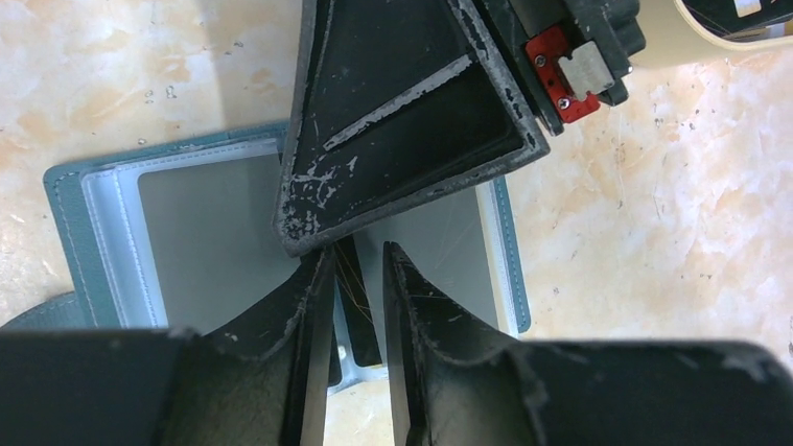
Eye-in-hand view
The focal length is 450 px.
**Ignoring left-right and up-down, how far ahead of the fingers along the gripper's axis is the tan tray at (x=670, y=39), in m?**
0.070

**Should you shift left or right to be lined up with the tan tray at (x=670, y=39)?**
right

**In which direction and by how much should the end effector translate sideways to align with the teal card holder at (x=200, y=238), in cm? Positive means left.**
5.1

